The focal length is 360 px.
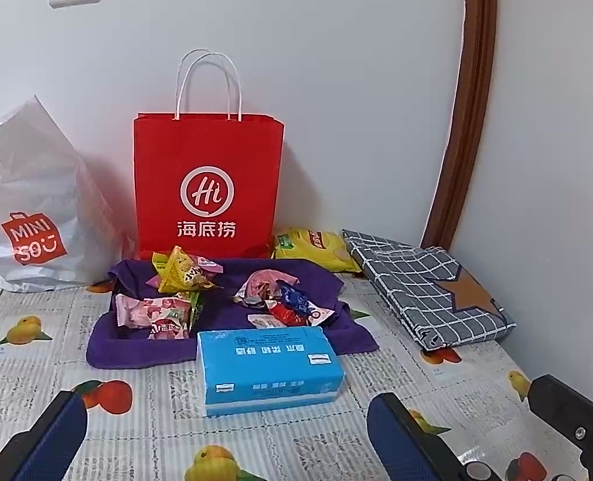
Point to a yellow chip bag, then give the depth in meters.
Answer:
(316, 249), 0.695 meters

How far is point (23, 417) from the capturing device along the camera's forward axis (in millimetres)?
275

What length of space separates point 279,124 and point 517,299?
565 mm

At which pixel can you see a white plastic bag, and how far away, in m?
[29,205], 0.406 m

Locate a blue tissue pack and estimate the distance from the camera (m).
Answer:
(269, 372), 0.358 m

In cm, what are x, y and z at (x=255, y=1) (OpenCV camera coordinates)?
(-4.7, -42.4, 53.2)

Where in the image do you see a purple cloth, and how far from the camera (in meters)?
(128, 351), 0.381 meters

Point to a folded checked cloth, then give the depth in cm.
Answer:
[427,293], 65.8 cm

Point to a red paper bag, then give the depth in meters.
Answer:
(207, 188), 0.553 meters

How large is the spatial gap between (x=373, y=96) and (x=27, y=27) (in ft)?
2.147

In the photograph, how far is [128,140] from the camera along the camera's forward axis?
569 millimetres

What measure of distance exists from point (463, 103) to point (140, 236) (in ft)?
2.417

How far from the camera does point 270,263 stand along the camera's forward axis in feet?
2.071

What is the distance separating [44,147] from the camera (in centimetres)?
39.1

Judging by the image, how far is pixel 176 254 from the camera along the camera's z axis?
1.607 ft

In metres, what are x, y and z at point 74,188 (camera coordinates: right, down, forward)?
(-0.313, -0.087, 0.447)

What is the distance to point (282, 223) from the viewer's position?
0.752m

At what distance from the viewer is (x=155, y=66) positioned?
1.736 ft

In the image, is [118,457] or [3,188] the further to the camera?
[3,188]

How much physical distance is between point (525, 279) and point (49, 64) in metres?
0.953

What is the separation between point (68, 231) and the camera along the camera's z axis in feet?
1.508

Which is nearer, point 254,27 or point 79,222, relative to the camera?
point 79,222
